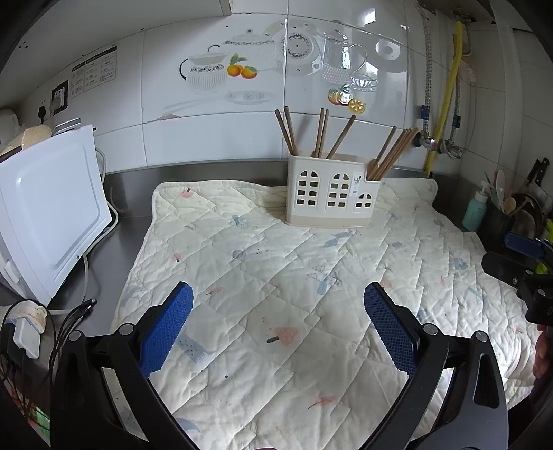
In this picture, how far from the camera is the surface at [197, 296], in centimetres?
26.3
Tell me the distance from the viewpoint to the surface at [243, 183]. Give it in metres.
0.455
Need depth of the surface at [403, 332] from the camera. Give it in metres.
0.066
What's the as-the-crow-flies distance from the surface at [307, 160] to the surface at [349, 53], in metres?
0.305
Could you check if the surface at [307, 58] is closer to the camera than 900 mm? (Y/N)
Y
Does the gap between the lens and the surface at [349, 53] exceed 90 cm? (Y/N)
N
